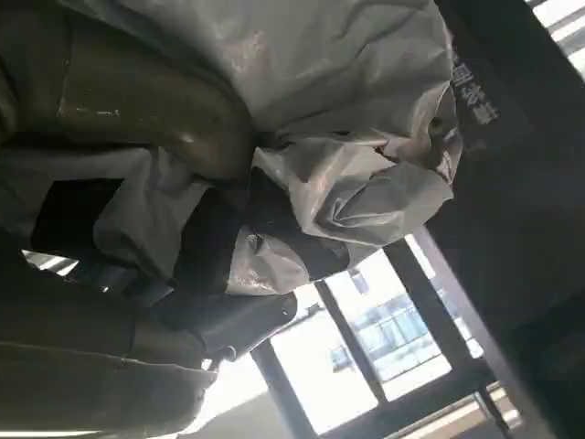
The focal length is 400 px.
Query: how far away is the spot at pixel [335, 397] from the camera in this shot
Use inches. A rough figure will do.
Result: 117 in.
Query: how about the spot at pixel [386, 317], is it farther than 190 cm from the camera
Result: Yep.
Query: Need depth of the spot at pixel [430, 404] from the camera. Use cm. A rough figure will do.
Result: 284 cm.
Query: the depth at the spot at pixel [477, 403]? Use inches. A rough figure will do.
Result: 111 in.
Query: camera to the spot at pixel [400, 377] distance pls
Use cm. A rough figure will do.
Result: 294 cm.
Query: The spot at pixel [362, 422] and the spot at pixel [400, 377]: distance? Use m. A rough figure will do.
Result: 0.42 m.
